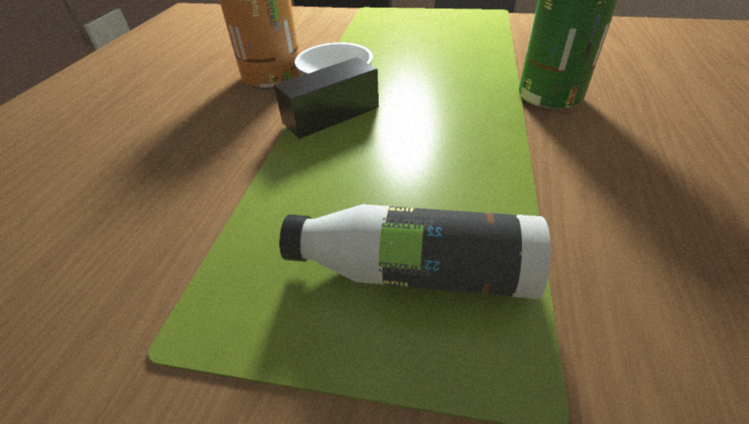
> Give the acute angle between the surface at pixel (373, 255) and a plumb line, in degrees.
About 33 degrees.
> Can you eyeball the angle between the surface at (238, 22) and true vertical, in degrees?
About 0 degrees.
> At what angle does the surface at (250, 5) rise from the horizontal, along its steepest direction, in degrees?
About 90 degrees.
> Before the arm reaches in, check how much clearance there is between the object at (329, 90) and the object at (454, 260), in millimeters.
About 137 mm.
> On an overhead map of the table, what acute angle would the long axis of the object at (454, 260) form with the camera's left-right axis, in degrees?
About 8 degrees.
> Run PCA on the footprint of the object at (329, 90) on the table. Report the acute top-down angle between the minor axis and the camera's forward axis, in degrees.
About 35 degrees.
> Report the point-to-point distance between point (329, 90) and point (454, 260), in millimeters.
About 226 mm.
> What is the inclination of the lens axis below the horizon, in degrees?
About 44 degrees.
